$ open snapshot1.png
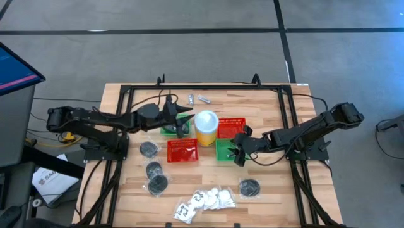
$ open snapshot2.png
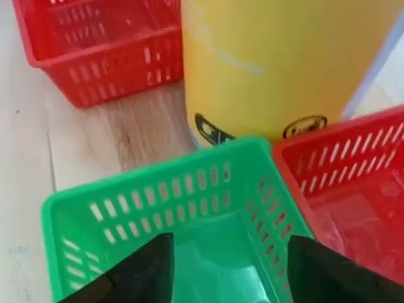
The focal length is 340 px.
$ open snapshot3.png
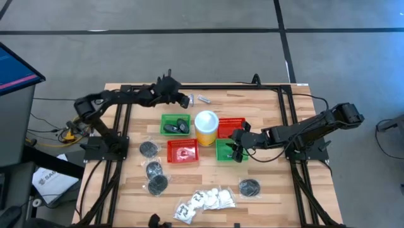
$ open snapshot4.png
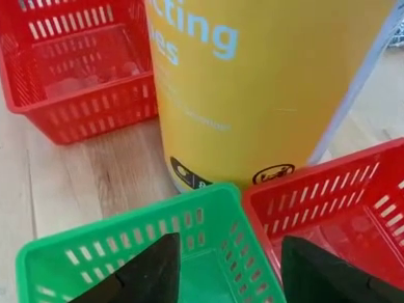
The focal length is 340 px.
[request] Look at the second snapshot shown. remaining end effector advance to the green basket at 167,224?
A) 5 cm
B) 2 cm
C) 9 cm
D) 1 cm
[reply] C
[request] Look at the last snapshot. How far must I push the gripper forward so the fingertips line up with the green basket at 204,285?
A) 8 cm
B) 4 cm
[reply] A
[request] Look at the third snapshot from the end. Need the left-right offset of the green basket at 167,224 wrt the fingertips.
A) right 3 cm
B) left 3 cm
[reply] B
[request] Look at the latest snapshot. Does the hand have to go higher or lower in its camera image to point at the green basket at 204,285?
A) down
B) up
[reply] A
